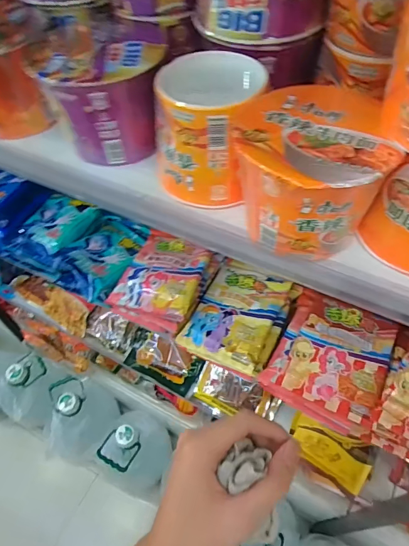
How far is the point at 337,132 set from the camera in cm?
30.1

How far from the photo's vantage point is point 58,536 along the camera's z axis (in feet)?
5.079

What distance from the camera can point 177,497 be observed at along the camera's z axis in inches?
10.73

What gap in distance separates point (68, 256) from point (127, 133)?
26.7cm

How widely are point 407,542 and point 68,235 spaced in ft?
3.546

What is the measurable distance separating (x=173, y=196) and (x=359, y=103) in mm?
193

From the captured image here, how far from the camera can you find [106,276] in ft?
2.020

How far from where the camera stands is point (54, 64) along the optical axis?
14.53 inches

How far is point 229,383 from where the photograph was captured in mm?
848

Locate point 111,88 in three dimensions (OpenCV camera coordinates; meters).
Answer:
(-0.089, -0.177, 0.367)

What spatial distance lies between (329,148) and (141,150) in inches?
9.21

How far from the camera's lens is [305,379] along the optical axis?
19.51 inches

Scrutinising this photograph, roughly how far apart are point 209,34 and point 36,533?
1.883 metres

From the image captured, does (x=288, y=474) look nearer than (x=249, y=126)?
Yes

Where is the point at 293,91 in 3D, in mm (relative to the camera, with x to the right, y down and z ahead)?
(79, -160, 337)

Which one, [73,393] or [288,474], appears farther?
[73,393]

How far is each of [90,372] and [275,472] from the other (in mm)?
1028

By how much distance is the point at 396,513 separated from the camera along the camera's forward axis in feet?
2.246

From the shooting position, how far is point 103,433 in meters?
1.311

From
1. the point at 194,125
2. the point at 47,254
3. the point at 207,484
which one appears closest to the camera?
the point at 207,484

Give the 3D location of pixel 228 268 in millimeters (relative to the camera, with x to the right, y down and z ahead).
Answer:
(38, -8, 627)

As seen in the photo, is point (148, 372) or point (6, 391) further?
point (6, 391)

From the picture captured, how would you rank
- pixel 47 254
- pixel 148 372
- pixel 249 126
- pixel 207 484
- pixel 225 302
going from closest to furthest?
pixel 207 484 → pixel 249 126 → pixel 225 302 → pixel 47 254 → pixel 148 372
